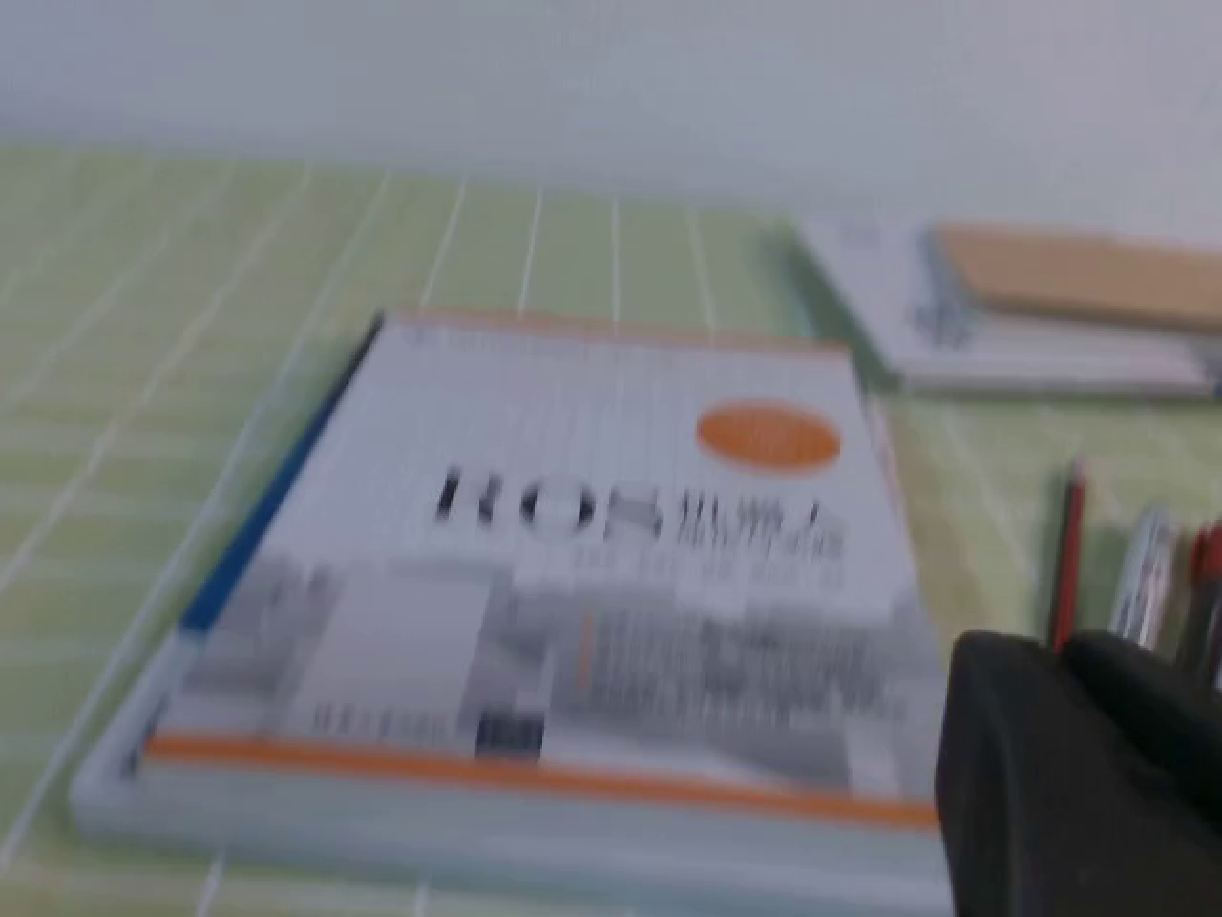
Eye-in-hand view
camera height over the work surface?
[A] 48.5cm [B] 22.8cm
B
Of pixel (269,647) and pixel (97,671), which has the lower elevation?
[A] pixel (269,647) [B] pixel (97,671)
B
